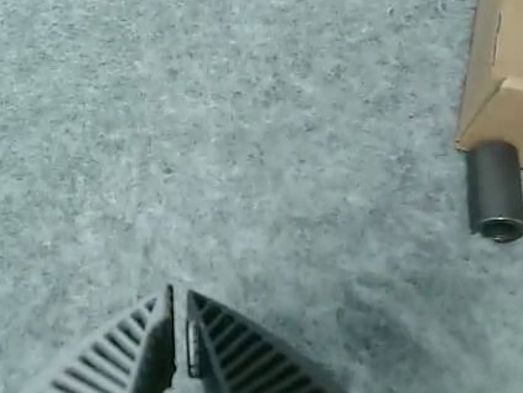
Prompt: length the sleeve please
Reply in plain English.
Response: 4.0 centimetres or so.

